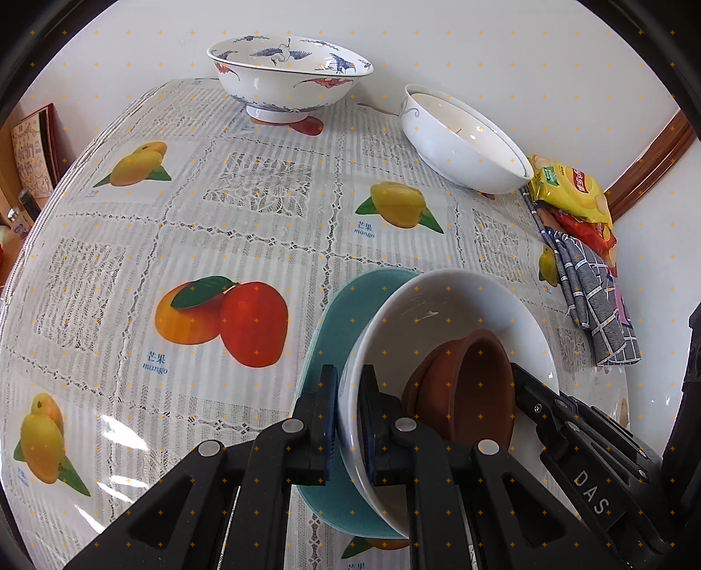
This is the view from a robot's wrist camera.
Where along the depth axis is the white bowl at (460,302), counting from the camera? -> 0.126 m
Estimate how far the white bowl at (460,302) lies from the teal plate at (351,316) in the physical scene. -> 0.055 m
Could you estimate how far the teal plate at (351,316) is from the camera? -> 0.124 m
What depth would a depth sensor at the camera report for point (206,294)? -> 0.148 m
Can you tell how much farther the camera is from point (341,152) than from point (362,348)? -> 0.157 m
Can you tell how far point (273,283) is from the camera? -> 0.165 m
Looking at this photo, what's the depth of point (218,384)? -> 0.131 m
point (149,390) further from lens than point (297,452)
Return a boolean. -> true
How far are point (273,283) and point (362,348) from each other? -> 0.099 m
